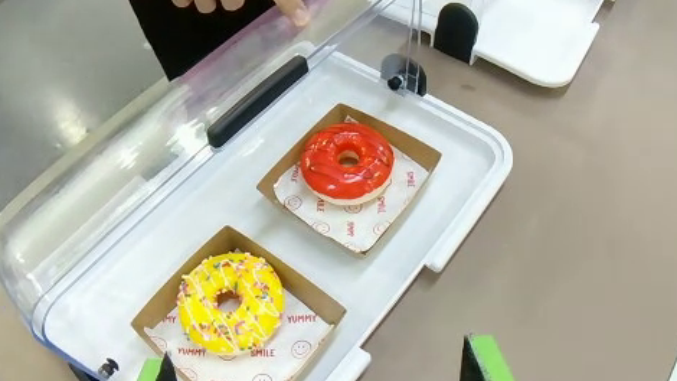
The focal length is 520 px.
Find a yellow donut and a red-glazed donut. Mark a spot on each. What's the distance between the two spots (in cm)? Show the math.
Yellow donut: at (242, 276), depth ~ 44.5 cm
Red-glazed donut: at (344, 162), depth ~ 52.6 cm
Gap across the image ~ 14.0 cm
Depth gap = 52.6 - 44.5 = 8.1 cm
Straight-line distance = sqrt(gap across the image**2 + depth gap**2) = sqrt(14.0**2 + 8.1**2) = 16.2 cm
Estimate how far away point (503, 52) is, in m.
0.632
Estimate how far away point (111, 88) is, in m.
1.943
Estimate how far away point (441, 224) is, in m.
0.498
